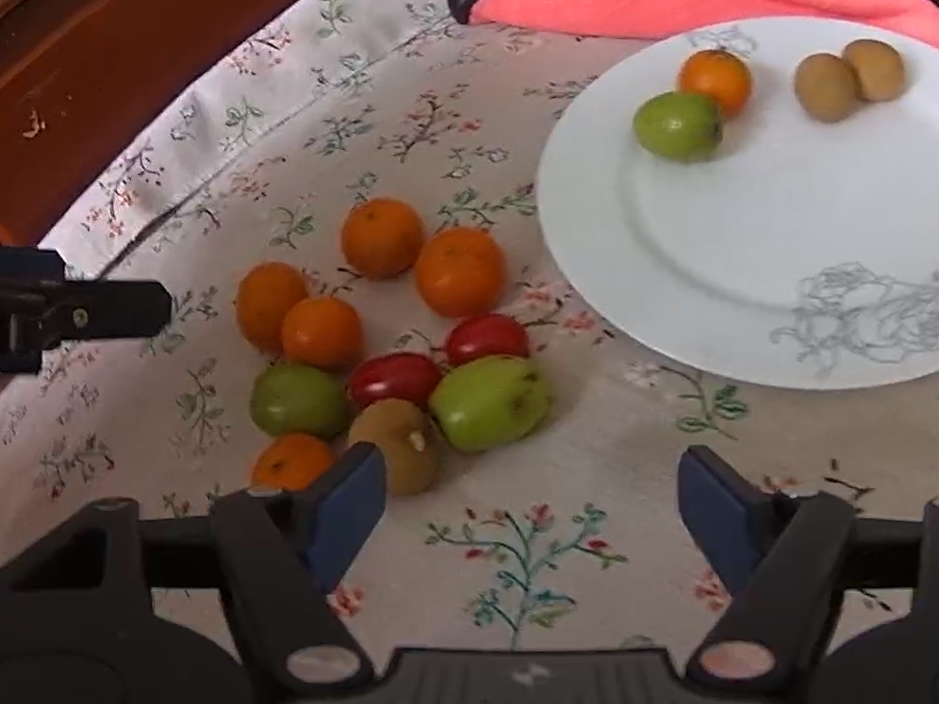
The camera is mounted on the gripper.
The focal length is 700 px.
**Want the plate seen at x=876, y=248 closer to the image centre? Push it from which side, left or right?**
right

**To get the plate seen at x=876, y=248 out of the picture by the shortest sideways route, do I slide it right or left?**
right

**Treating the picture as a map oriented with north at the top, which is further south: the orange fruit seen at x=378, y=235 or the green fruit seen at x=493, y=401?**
the green fruit

